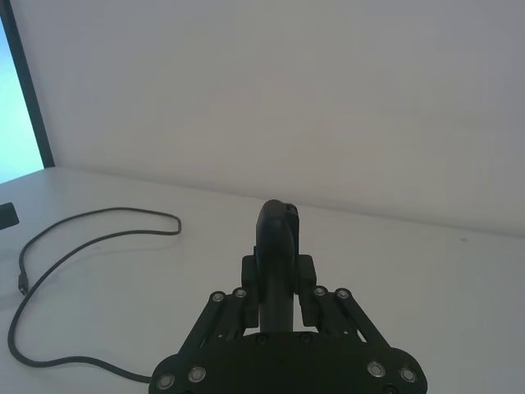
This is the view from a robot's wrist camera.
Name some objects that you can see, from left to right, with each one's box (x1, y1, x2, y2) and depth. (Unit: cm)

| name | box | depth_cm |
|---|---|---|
| computer monitor | [0, 0, 54, 183] | 80.9 |
| black plastic part | [255, 199, 299, 332] | 13.6 |

